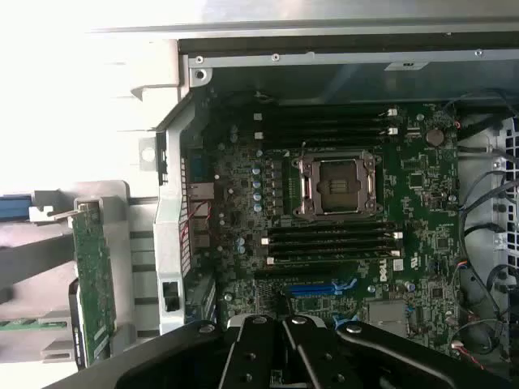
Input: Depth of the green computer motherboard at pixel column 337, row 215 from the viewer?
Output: 35.9 cm
